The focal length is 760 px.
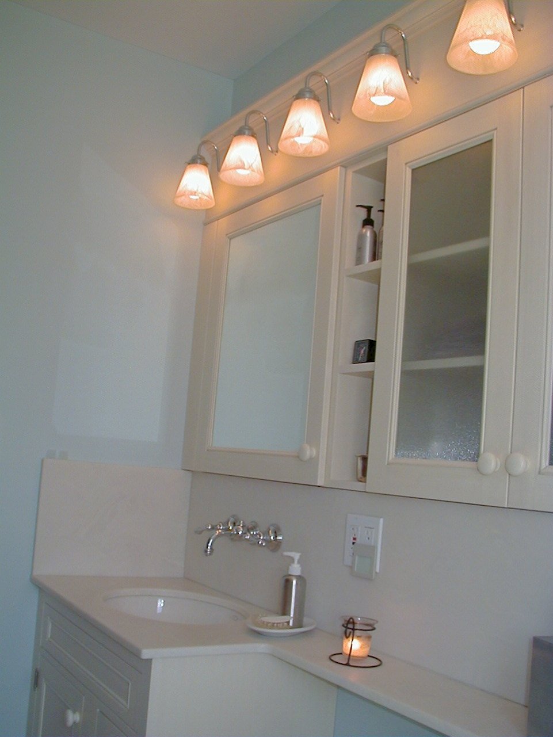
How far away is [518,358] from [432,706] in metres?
0.68

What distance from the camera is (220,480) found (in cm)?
262

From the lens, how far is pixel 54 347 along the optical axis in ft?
8.34

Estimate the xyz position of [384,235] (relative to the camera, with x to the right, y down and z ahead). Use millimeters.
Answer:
(265, -328, 1862)

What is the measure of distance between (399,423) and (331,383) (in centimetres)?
33

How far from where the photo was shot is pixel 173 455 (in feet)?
9.02

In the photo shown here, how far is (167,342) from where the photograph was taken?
9.07 ft

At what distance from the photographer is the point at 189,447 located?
2705 mm

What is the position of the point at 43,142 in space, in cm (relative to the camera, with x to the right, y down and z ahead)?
(-80, -77, 258)

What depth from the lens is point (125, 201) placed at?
2.71 m

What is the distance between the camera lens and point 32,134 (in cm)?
257

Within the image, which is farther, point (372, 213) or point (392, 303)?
point (372, 213)

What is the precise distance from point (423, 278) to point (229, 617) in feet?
3.95

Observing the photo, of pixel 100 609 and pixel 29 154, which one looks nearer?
pixel 100 609

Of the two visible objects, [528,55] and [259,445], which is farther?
[259,445]

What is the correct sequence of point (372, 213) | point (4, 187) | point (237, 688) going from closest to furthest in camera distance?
1. point (237, 688)
2. point (372, 213)
3. point (4, 187)

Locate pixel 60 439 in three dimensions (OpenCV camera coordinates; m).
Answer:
(-0.73, 0.24, 2.54)

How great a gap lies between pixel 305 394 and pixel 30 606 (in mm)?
1174

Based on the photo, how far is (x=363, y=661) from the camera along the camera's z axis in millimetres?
1708

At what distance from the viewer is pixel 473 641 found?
1601 millimetres

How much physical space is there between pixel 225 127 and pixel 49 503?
55.8 inches

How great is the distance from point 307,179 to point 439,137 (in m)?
0.56

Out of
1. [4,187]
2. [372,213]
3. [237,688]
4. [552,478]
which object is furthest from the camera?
[4,187]
